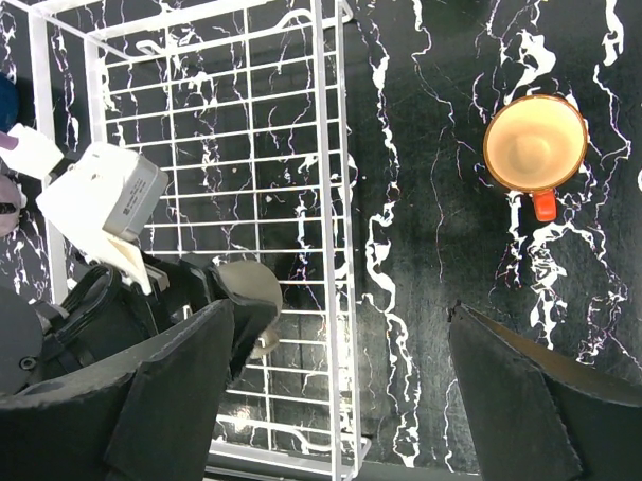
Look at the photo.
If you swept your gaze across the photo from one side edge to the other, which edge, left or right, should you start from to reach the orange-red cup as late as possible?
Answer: left
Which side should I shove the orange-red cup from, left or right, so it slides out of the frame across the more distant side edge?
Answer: right
